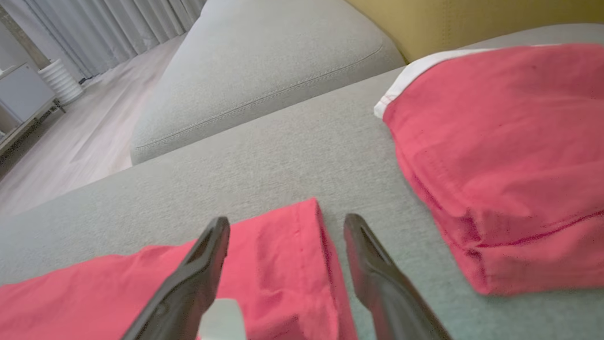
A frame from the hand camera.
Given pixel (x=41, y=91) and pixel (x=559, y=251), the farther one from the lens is pixel (x=41, y=91).
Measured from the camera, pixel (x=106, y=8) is 305.5 cm away.
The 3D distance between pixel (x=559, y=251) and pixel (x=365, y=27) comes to 51.8 cm.
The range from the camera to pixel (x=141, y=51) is 334.5 cm.
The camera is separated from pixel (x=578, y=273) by 12.2 cm.
